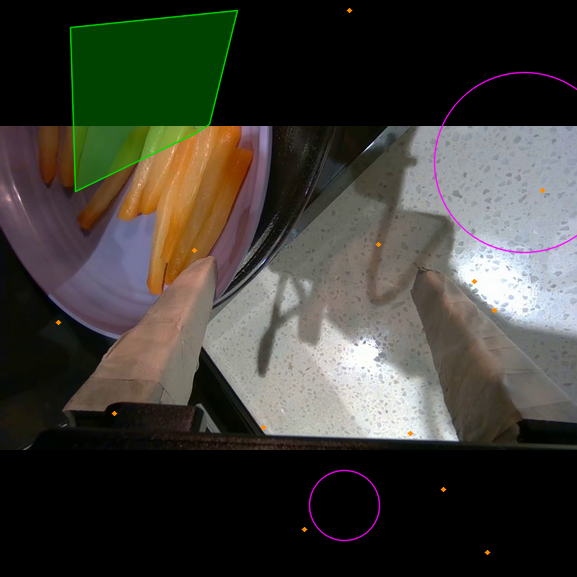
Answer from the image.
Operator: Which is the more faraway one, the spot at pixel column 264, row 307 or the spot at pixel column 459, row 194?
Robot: The spot at pixel column 264, row 307.
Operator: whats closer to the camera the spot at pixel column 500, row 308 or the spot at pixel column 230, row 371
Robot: The spot at pixel column 500, row 308.
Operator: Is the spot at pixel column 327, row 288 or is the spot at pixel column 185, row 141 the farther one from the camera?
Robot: The spot at pixel column 327, row 288.
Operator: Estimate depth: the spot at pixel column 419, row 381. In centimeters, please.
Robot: 19.0 cm.
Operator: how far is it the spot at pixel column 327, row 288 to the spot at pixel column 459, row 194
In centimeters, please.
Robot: 9.3 cm.
